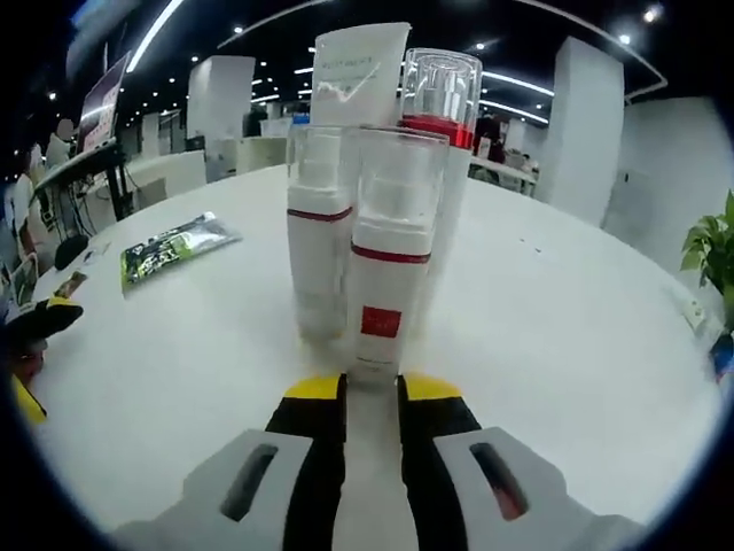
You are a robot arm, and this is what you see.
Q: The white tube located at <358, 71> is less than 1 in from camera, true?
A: Nope
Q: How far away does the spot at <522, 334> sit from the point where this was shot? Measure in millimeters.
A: 178 mm
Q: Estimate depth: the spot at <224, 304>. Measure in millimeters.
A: 174 mm
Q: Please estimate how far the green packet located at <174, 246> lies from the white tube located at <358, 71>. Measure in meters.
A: 0.28 m
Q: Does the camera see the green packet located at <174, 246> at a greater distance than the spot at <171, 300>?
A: Yep
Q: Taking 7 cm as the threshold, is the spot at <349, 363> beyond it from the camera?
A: Yep
